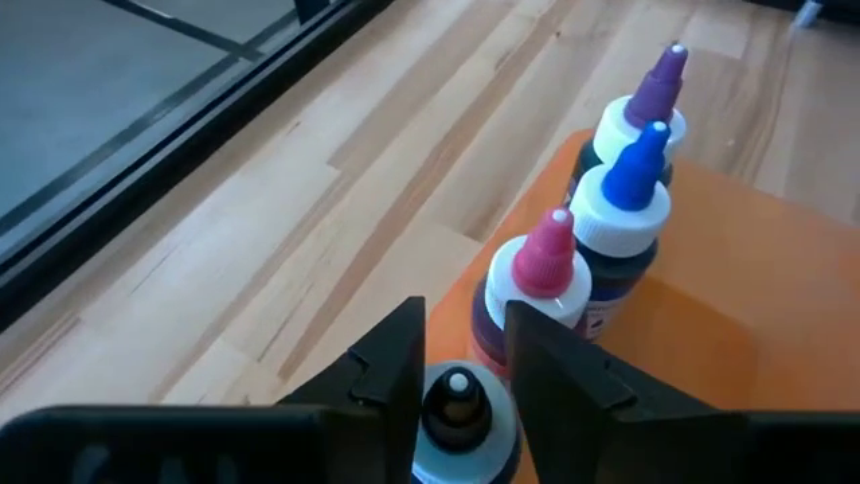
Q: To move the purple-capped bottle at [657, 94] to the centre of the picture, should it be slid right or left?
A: left
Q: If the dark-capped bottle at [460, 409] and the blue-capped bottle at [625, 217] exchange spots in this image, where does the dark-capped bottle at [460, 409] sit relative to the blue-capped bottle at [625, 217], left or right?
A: right
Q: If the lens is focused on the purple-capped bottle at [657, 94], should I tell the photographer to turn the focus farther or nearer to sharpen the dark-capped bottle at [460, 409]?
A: nearer
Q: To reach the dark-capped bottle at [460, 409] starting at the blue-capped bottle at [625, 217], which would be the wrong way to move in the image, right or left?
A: right
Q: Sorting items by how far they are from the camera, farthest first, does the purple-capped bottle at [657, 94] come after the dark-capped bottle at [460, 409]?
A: no
